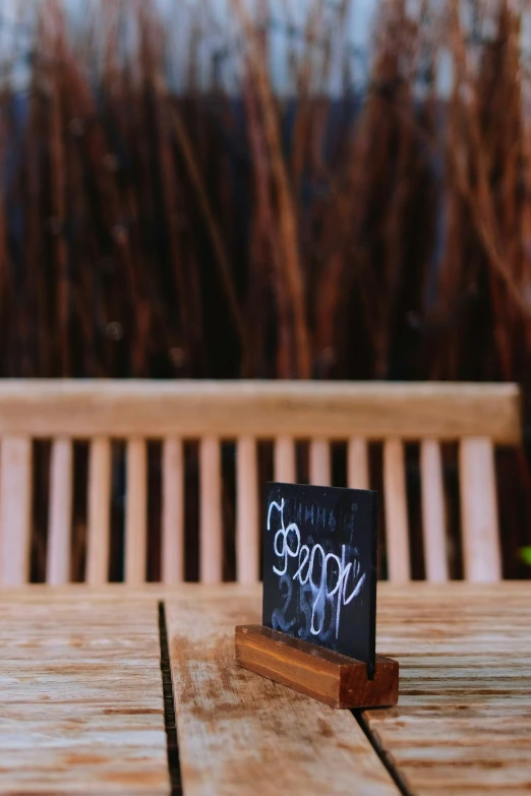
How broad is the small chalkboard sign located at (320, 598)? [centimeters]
10.0

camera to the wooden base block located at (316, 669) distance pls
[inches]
35.4

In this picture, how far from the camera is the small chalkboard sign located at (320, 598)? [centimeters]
94.1

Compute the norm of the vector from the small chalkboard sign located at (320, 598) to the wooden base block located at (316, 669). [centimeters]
6.0

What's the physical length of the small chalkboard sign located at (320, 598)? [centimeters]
15.3

